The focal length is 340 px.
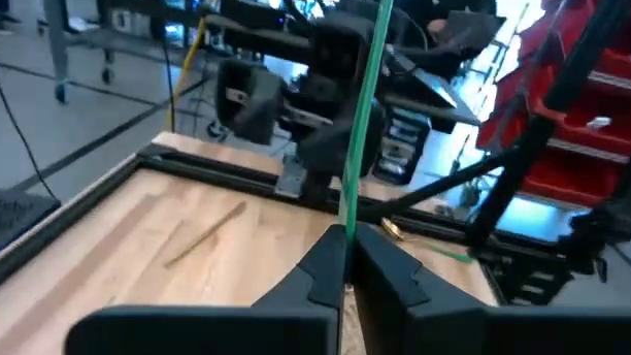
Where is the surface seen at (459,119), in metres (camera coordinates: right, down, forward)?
(0.393, -0.159, 0.910)

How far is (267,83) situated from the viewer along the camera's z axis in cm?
27.1

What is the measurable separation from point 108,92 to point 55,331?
3.013 metres

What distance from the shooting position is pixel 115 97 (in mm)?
2807

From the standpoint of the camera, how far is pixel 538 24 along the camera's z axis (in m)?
2.041

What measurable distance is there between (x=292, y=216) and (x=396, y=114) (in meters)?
0.443

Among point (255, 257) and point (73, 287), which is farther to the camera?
point (255, 257)

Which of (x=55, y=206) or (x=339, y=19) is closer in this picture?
(x=339, y=19)

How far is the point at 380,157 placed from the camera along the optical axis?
0.270 meters

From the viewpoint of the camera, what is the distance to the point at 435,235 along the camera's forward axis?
2.372 feet

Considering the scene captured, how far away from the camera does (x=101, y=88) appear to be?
2.883 m

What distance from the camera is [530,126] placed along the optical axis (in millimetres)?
597

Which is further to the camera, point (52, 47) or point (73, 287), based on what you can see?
point (52, 47)

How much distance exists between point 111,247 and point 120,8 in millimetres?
3179

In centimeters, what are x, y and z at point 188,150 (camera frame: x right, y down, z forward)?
(-30.2, -6.5, 79.7)

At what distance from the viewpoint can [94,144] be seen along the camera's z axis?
212.1 centimetres

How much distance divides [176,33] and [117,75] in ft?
2.311
